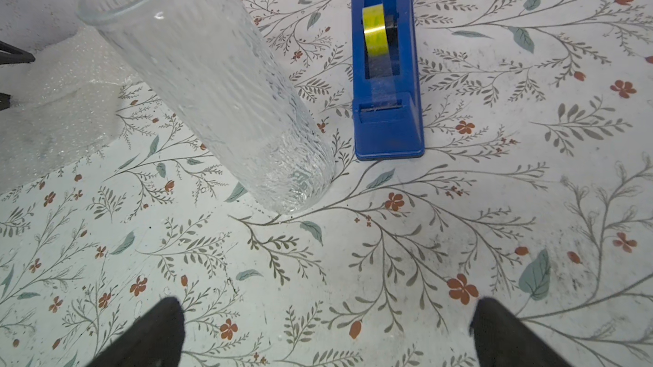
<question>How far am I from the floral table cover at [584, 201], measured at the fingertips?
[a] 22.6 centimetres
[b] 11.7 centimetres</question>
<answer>[a]</answer>
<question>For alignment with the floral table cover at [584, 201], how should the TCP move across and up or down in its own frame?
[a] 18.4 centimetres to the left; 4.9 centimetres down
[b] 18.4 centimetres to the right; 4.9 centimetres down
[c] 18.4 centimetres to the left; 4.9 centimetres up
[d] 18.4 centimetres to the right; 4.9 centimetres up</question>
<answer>[b]</answer>
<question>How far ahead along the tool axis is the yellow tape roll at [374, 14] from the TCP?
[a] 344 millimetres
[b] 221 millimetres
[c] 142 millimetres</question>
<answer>[b]</answer>
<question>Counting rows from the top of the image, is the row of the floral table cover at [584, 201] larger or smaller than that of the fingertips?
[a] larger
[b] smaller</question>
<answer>[b]</answer>
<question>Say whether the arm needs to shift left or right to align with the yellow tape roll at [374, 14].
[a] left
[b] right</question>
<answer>[b]</answer>
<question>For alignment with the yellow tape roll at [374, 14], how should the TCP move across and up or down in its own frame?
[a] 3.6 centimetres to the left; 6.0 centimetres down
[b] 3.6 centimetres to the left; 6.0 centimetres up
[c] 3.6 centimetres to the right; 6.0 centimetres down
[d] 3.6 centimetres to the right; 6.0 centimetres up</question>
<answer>[d]</answer>
